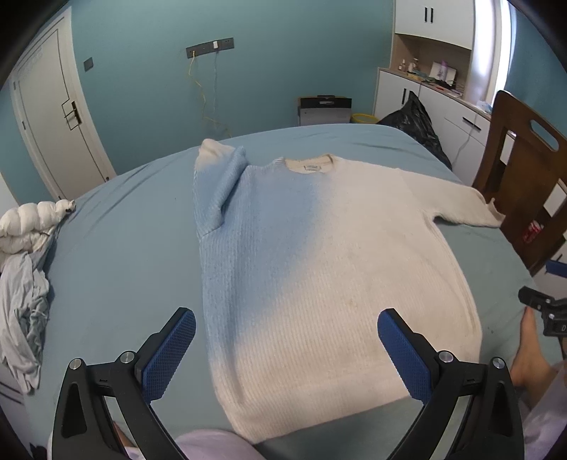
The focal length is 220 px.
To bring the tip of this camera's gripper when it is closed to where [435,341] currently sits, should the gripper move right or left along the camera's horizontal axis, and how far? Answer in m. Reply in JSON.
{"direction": "right", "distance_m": 0.277}

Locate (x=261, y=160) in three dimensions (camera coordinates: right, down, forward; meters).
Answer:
(-0.084, -0.298, 0.728)

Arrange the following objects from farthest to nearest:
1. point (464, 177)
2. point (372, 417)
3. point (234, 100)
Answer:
point (234, 100)
point (464, 177)
point (372, 417)

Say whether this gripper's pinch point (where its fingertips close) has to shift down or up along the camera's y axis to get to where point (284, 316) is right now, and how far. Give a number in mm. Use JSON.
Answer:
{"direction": "down", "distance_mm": 90}

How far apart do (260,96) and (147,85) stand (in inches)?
36.92

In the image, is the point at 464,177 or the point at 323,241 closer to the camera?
the point at 323,241

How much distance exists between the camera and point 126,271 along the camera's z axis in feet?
1.52

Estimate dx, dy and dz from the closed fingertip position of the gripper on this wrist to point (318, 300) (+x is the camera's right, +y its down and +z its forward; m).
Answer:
(0.059, 0.063, 0.255)

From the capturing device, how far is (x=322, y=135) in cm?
85.7

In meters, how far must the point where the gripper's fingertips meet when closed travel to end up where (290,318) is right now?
0.25

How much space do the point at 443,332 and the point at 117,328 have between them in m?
0.69

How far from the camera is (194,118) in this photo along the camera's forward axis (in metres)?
1.45

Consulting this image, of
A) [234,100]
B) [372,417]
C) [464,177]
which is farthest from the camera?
[234,100]

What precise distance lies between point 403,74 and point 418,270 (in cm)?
210.4

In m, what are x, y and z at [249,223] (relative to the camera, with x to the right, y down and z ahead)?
(-0.084, -0.052, 0.508)

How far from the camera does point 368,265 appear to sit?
0.42 m

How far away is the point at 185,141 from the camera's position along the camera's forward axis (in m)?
1.56

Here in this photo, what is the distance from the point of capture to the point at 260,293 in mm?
409

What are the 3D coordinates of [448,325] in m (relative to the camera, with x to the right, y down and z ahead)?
(0.319, 0.156, 0.322)

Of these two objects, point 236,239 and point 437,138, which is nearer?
point 236,239

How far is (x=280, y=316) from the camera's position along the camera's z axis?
372 mm

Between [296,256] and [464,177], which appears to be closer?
[296,256]

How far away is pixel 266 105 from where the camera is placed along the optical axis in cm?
157.4

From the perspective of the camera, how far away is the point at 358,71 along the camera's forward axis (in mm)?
1527

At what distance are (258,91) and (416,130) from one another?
4.108 ft

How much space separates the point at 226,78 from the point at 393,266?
1724mm

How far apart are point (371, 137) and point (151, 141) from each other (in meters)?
1.66
